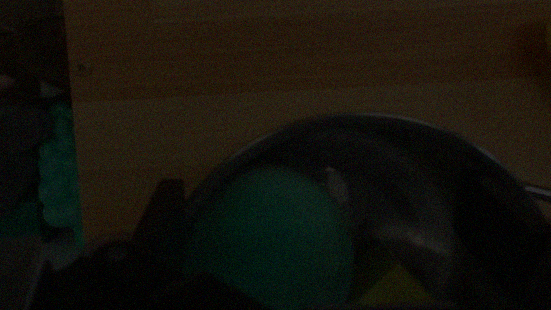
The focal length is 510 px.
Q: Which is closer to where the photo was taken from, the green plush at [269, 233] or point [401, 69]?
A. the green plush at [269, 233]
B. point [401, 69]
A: A.
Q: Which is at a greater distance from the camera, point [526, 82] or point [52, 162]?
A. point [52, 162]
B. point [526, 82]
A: A.
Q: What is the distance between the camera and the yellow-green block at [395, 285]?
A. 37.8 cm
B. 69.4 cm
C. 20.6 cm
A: C.
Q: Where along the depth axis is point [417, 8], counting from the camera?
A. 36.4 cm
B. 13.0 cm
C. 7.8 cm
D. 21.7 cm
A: D.
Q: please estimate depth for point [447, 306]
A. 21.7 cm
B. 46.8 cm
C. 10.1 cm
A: C.
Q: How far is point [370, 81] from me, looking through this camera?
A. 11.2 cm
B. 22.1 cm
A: B.
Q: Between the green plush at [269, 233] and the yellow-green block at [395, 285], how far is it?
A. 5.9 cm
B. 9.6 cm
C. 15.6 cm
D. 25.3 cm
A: A.
